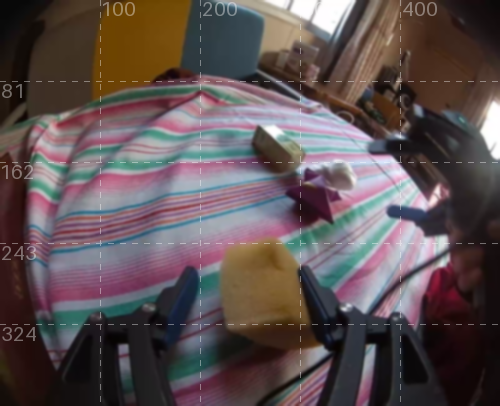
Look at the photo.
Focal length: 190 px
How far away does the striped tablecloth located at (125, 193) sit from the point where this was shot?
14 centimetres
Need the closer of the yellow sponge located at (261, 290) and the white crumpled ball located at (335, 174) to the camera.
the yellow sponge
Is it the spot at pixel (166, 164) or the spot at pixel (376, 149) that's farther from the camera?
the spot at pixel (166, 164)
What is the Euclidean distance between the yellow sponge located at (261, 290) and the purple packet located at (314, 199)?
12 centimetres
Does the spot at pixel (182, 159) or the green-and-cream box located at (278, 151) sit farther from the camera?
the green-and-cream box located at (278, 151)
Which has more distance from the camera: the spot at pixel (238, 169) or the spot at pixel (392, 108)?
the spot at pixel (392, 108)
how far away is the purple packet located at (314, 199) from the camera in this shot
19 centimetres
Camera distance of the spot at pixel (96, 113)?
20 centimetres
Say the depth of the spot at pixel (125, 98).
21 centimetres
